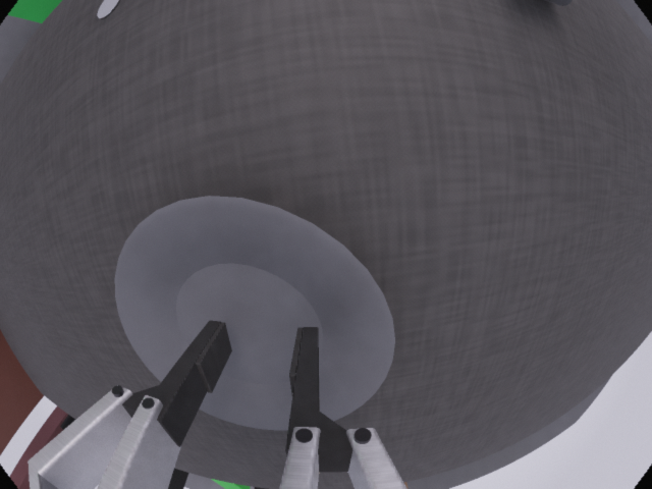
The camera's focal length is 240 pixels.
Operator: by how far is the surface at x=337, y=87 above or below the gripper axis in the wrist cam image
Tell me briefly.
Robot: That's 4.3 inches up, gripper frame.
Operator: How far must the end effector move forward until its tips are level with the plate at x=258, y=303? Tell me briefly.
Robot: Approx. 0.4 inches.
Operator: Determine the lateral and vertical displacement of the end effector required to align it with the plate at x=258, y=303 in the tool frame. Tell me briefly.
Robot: 0.1 inches to the left and 0.6 inches up.
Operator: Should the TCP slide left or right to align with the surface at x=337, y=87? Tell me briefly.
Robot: It's right for the surface at x=337, y=87.
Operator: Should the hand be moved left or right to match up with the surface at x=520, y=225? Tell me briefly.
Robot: The answer is right.
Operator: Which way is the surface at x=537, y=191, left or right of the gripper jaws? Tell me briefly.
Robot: Looks like right.
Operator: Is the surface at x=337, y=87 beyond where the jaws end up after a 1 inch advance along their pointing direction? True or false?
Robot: False
